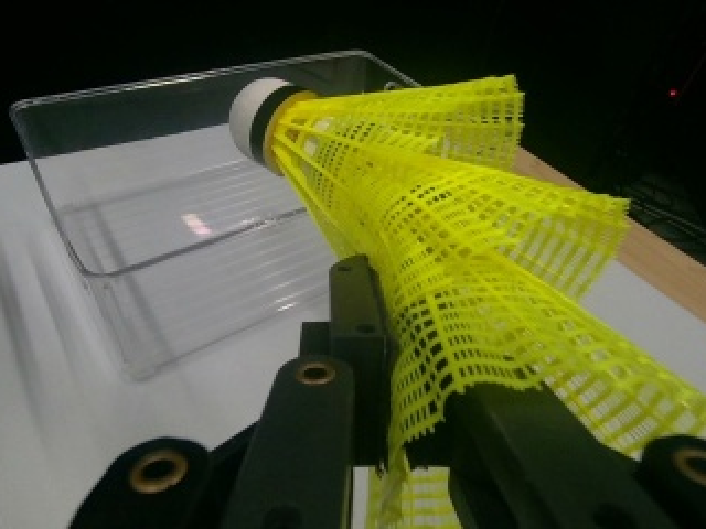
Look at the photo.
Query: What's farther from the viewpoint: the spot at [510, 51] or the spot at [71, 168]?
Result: the spot at [510, 51]
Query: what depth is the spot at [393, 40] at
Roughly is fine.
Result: 45 inches
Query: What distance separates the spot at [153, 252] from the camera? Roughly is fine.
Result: 12 inches
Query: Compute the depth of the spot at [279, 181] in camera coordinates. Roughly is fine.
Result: 15 inches
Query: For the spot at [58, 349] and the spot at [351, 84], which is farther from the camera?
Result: the spot at [351, 84]
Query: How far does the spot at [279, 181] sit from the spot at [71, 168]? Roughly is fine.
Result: 6 inches
